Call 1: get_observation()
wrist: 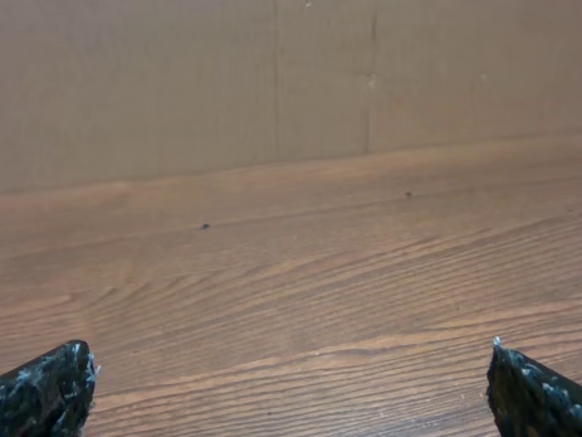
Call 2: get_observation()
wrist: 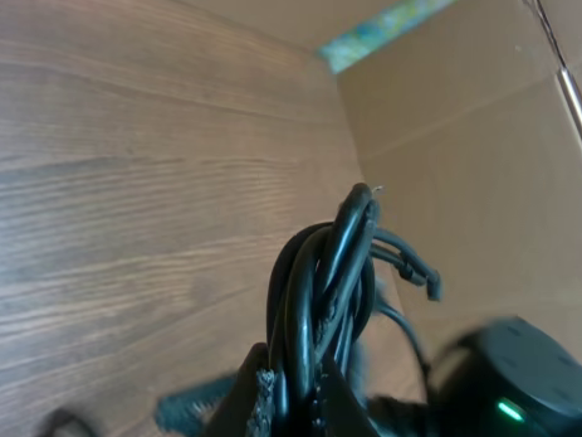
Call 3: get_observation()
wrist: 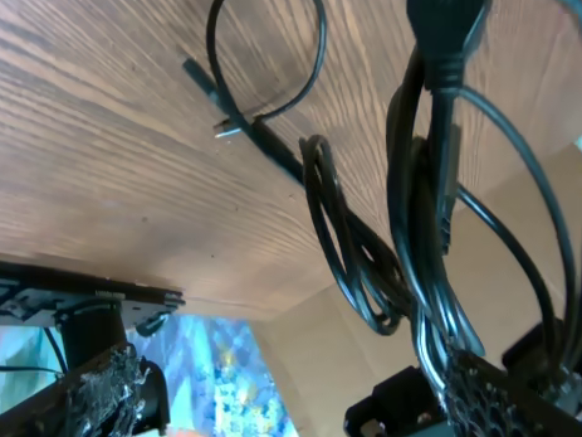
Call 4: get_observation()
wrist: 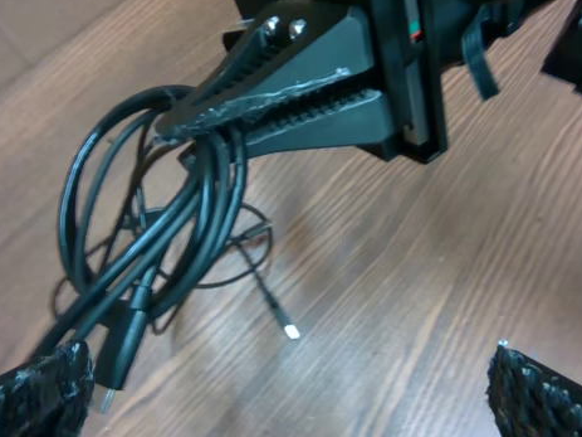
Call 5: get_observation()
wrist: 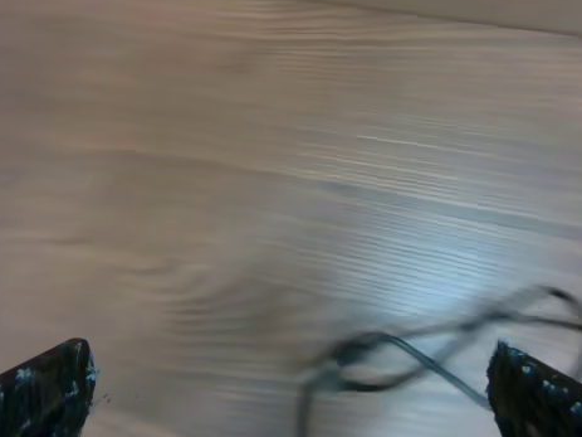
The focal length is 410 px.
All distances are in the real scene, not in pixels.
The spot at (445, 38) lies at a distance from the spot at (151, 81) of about 267 mm.
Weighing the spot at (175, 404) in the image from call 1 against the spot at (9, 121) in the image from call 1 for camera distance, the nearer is the spot at (175, 404) in the image from call 1.
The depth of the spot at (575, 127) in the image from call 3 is 749 mm.
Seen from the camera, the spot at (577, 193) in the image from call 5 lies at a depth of 308 mm.
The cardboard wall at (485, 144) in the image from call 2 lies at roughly 784 mm from the camera.
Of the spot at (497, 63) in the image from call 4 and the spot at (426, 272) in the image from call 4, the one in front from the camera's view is the spot at (426, 272) in the image from call 4.
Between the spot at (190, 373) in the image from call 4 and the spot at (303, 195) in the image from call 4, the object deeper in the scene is the spot at (303, 195) in the image from call 4.
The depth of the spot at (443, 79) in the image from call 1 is 645 mm.
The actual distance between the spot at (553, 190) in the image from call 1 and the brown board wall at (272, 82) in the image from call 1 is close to 412 mm.
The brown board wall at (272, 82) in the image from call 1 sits 587 mm from the camera.
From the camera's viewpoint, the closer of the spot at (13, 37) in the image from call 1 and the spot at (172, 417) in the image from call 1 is the spot at (172, 417) in the image from call 1.
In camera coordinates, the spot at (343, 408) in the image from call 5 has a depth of 295 mm.
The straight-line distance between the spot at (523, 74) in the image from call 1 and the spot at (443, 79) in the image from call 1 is 151 mm.
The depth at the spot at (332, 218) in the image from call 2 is 798 mm.
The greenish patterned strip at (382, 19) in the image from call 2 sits 891 mm from the camera.
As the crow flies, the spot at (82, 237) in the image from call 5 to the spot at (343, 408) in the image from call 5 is 256 mm.
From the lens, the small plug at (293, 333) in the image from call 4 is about 384 mm away.
